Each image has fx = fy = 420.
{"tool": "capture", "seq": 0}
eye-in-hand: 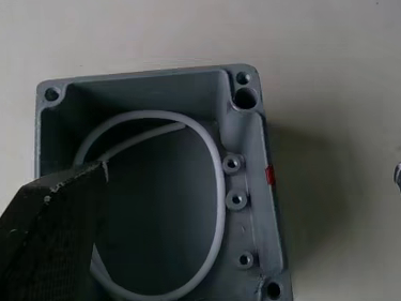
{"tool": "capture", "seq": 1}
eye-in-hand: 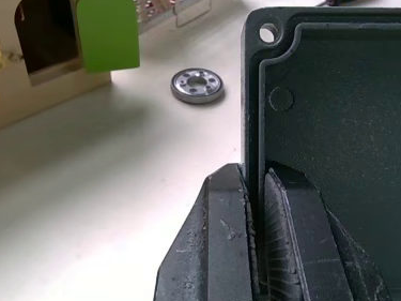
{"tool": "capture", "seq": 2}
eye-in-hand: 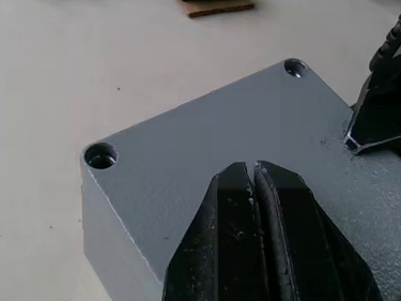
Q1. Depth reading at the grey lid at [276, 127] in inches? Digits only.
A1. 5.1

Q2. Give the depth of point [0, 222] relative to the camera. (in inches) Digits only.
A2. 5.7

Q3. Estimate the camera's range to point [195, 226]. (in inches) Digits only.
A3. 3.0

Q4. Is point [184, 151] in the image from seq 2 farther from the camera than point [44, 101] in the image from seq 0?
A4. No.

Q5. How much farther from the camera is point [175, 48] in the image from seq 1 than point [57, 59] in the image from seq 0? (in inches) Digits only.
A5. 10.4

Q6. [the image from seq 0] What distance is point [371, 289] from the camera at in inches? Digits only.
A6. 6.2

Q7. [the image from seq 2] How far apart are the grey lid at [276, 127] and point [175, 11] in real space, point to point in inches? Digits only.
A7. 5.5

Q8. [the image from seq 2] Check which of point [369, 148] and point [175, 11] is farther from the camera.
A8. point [175, 11]

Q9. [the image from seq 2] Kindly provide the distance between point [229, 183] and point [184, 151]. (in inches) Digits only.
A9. 1.3

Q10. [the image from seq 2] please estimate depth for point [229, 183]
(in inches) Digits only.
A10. 3.5

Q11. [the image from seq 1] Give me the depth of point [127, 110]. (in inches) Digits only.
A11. 14.8

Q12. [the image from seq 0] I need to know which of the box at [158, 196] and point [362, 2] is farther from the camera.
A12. point [362, 2]

